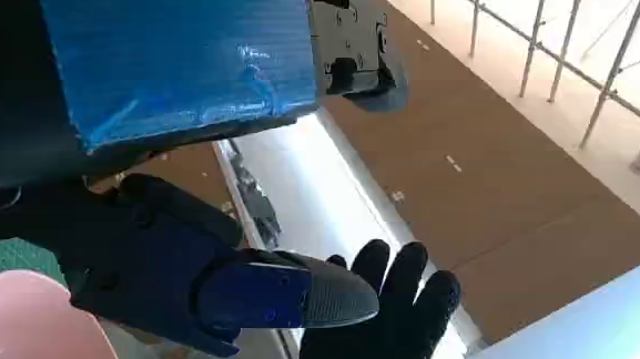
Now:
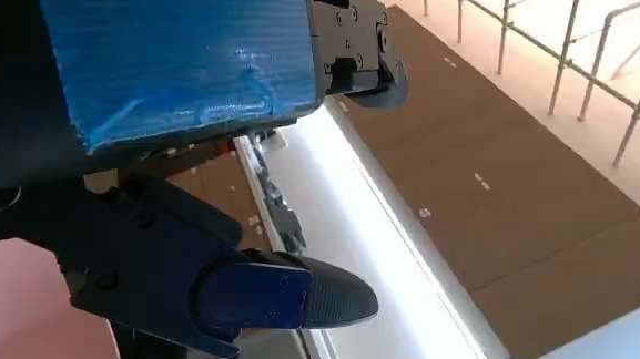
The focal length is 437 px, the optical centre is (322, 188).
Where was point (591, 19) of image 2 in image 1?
[560, 1]
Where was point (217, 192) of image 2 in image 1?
[189, 178]
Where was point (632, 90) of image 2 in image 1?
[599, 72]
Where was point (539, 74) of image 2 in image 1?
[511, 57]
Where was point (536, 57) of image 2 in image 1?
[507, 39]
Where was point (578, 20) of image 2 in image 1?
[547, 2]
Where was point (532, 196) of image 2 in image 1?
[504, 178]
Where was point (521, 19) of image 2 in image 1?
[493, 1]
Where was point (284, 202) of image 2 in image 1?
[258, 187]
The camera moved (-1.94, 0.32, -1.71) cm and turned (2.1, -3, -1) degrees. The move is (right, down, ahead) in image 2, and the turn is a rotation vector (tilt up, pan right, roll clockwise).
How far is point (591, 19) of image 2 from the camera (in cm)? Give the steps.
Same point in image 1: (560, 1)
Lens distortion: small
With the camera's turn undone = (560, 1) rotated by (-2.1, 3, 1) degrees = (590, 19)
Shift in x = 590 − 591 = -1 px, too small to triangulate
Depth by eye ≈ 277.3 cm
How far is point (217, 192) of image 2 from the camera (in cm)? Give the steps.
Same point in image 1: (189, 178)
Lens distortion: small
With the camera's turn undone = (189, 178) rotated by (-2.1, 3, 1) degrees = (214, 192)
Shift in x = 214 − 217 = -3 px, too small to triangulate
Depth by eye ≈ 249.7 cm
